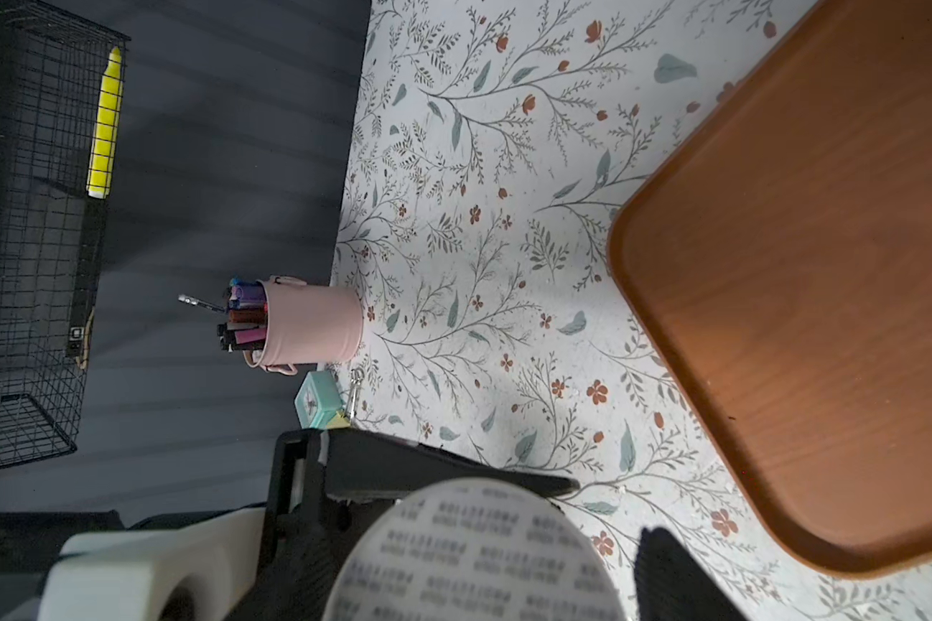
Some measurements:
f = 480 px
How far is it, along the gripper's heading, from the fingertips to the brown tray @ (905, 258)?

I'd say 14.4cm.

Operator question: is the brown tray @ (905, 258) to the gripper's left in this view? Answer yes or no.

no

